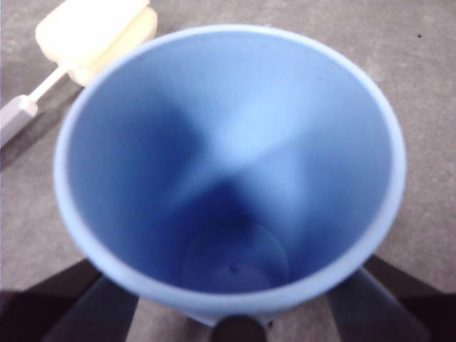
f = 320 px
How wide does the hand have to open to take the cup?
Just about 76 millimetres.

